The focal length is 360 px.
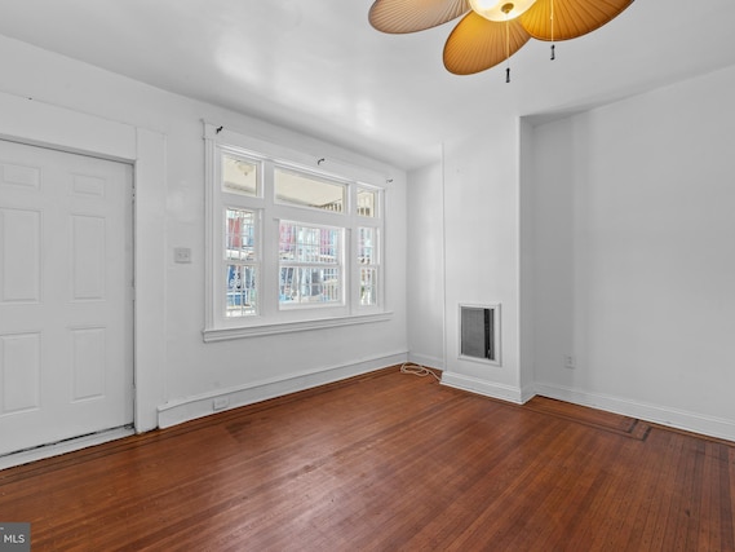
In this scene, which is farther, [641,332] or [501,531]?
[641,332]

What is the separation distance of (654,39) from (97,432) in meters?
4.71

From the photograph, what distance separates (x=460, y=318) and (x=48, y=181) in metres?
3.82

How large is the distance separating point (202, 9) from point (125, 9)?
44 centimetres

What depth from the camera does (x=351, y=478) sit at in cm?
222

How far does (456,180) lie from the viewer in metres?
4.15

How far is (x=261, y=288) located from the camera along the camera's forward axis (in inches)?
141

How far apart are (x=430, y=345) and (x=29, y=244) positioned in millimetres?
4196

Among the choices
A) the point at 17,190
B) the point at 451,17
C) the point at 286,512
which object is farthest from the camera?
the point at 17,190

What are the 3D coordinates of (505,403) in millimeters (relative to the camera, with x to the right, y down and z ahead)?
(1322, 1231, 3560)

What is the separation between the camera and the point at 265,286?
3.61 meters

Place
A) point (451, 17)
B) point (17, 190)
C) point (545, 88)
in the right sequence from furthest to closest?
point (545, 88)
point (17, 190)
point (451, 17)

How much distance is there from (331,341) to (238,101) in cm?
260

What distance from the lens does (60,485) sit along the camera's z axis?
2.07m

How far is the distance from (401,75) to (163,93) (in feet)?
6.33

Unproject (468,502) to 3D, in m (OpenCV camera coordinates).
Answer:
(0.55, 1.24, 2.02)

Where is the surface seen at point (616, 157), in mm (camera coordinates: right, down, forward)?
(2241, -1071, 3378)

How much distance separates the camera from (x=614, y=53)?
2.58 metres

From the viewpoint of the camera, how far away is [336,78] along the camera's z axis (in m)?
2.78

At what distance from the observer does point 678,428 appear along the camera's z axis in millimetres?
3029

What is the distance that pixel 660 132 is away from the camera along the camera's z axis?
3.16 meters

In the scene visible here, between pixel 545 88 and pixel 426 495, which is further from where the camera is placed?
pixel 545 88

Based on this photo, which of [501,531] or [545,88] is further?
[545,88]
